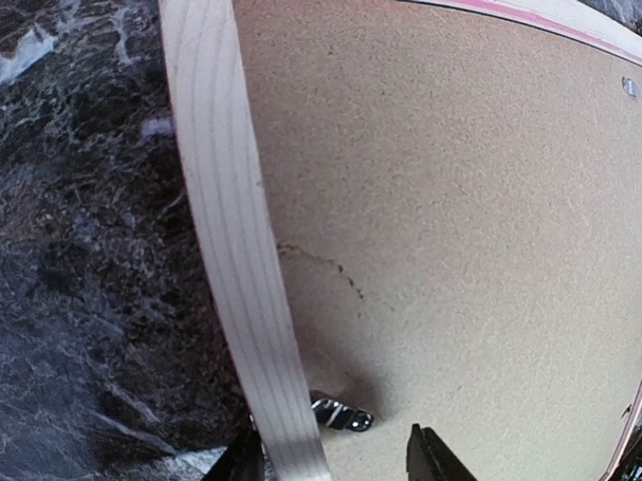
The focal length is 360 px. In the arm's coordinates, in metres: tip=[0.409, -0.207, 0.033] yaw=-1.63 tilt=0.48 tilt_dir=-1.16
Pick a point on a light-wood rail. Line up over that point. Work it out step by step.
Light-wood rail: at (225, 211)
Where the gripper would land: (325, 432)
Error right in the image ≈ -0.023 m
Error up in the image ≈ 0.067 m
Image right, in the arm's axes = (cos(yaw), sin(yaw)) = (cos(-1.63), sin(-1.63)) = (-0.059, -0.998)
Image up, in the arm's axes = (-sin(yaw), cos(yaw)) = (0.998, -0.059)
Move = error right * image right + error up * image up = -0.023 * (-0.059, -0.998) + 0.067 * (0.998, -0.059) = (0.068, 0.019) m
Target = tip + move = (0.409, -0.207) + (0.068, 0.019) = (0.477, -0.188) m
Length of the move = sqrt(0.068^2 + 0.019^2) = 0.071 m
Lined up before moving (within 0.02 m)? 0.071 >= 0.02, so no
